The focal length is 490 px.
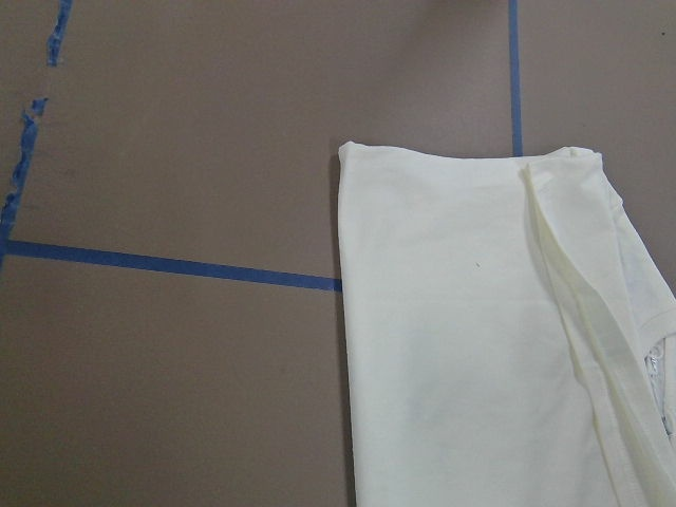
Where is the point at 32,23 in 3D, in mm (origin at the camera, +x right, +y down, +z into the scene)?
(-235, -178, 374)

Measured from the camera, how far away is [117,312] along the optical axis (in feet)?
1.109

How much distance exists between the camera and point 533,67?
1.569ft

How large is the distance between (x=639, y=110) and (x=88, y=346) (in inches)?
21.42

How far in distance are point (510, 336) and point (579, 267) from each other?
90 millimetres

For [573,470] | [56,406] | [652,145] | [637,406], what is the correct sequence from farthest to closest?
1. [652,145]
2. [637,406]
3. [573,470]
4. [56,406]

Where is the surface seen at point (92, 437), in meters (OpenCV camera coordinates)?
(-0.159, 0.117, 0.316)

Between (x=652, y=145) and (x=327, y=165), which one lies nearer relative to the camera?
(x=327, y=165)

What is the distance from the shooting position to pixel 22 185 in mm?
344

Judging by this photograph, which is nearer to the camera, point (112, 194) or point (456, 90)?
point (112, 194)

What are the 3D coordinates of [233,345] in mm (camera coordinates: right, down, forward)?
(-74, 64, 350)

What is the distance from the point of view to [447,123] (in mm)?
440

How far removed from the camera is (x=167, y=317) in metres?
0.345

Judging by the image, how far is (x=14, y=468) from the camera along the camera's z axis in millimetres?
303

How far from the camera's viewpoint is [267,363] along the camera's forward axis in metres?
0.352

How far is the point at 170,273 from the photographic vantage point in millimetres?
353

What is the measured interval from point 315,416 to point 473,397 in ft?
0.404

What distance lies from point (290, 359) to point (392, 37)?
0.986 feet

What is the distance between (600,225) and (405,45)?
238mm

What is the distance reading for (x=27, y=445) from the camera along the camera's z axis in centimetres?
30.8

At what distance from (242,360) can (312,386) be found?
5.3cm

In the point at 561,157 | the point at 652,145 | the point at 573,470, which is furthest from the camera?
the point at 652,145

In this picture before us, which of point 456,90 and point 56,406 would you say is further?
point 456,90
